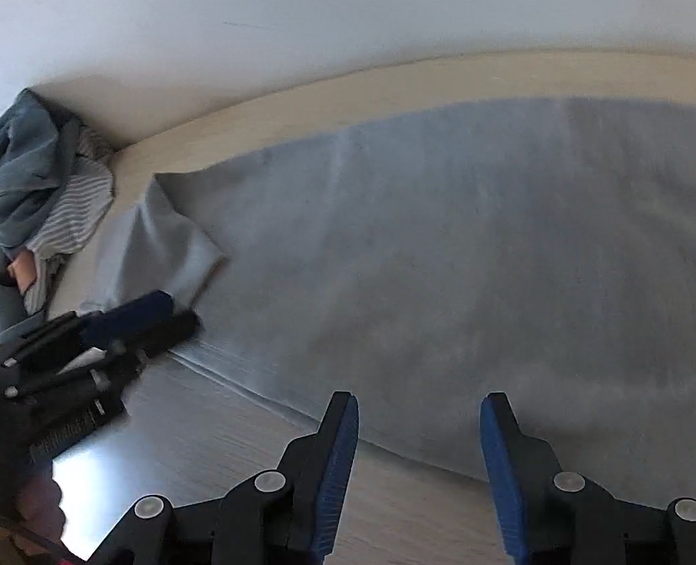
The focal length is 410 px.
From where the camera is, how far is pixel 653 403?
12.2 cm

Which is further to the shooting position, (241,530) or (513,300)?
(513,300)

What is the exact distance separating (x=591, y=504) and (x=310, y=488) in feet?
0.188

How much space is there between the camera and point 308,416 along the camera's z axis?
196 millimetres

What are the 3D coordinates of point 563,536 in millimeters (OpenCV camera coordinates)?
(39, 48, 58)

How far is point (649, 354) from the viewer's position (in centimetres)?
13.0

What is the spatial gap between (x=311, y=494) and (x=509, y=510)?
0.042 metres

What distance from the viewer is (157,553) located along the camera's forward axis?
0.188 feet

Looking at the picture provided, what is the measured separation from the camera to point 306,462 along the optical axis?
0.088 meters

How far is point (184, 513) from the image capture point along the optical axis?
0.073 meters

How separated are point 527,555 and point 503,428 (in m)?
0.039

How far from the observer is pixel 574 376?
0.470 feet

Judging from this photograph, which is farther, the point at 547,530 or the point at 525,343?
the point at 525,343

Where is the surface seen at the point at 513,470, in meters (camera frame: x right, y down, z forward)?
(0.036, 0.042, 0.080)

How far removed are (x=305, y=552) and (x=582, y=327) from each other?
0.460 ft

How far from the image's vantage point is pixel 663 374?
0.409 ft

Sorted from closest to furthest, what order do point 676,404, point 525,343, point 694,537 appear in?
point 694,537 → point 676,404 → point 525,343
